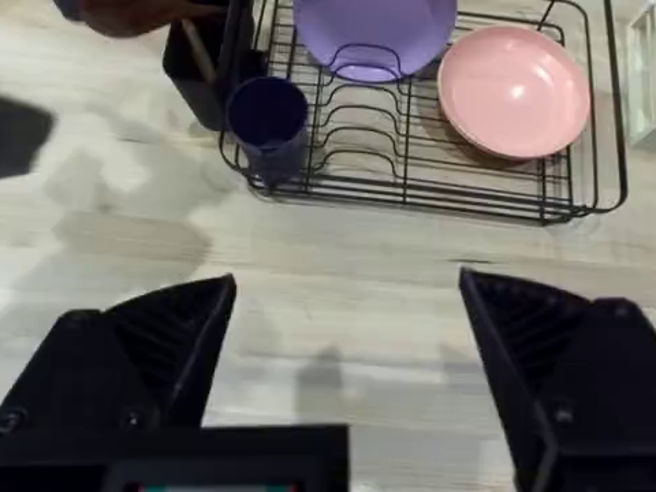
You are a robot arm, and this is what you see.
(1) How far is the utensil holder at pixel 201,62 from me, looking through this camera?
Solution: Roughly 49.6 centimetres.
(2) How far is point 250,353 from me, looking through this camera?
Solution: Roughly 51.1 centimetres.
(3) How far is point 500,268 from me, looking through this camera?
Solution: Roughly 54.6 centimetres.
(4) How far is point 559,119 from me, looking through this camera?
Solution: Roughly 56.9 centimetres.
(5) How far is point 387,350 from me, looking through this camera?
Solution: Roughly 51.8 centimetres.
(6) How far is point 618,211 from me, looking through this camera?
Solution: Roughly 57.2 centimetres.
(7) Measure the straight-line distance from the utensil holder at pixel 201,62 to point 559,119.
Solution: Roughly 40.1 centimetres.
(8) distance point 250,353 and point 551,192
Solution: Roughly 38.4 centimetres.
